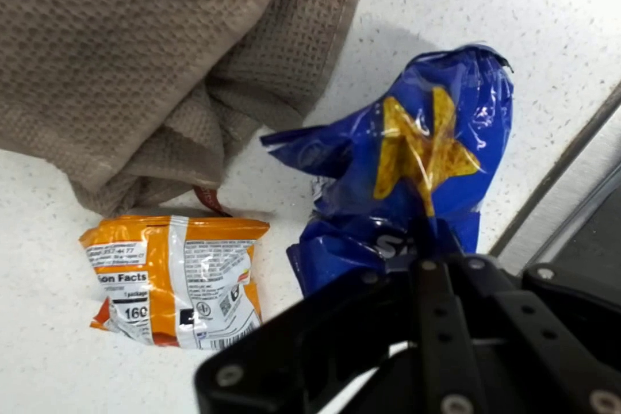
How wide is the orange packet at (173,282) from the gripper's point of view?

3.9in.

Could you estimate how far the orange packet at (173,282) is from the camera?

10.2in.

